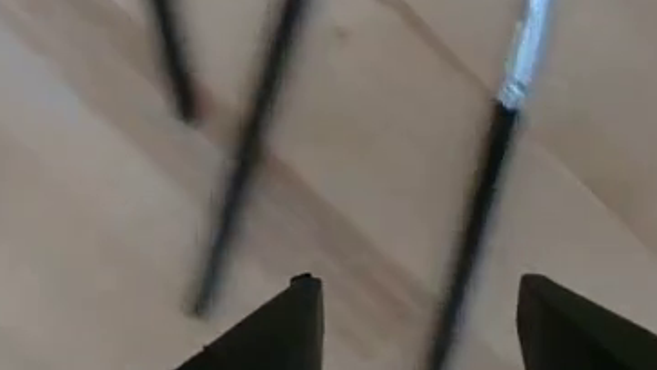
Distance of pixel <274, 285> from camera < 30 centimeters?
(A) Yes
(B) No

A

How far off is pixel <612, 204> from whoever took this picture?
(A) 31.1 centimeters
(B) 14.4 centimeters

B

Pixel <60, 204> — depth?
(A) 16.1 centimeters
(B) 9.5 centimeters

A

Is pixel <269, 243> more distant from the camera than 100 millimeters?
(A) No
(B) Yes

B

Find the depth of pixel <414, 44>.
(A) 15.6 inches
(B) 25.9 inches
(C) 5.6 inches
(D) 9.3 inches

C

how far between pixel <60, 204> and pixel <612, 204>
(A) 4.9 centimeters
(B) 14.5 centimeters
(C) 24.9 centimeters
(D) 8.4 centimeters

B

